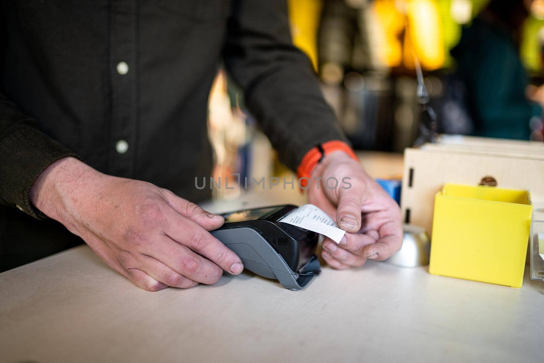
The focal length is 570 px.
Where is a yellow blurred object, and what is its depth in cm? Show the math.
Position in the image: (481, 234)
Opposite edges: (433, 224), (526, 244)
Span in the image = sqrt((526 - 433)^2 + (244 - 224)^2) = 95 px
Physical span: about 8.9 cm
Depth = focal length * physical span / span in the image = 570 * 8.9 / 95 = 53.4 cm
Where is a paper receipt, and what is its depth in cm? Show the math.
Position in the image: (314, 221)
Opposite edges: (289, 212), (344, 233)
Span in the image = sqrt((344 - 289)^2 + (233 - 212)^2) = 59 px
Physical span: about 5.6 cm
Depth = focal length * physical span / span in the image = 570 * 5.6 / 59 = 54.1 cm
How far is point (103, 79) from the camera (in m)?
0.648
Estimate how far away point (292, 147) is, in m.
0.712
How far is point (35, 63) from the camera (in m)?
0.625
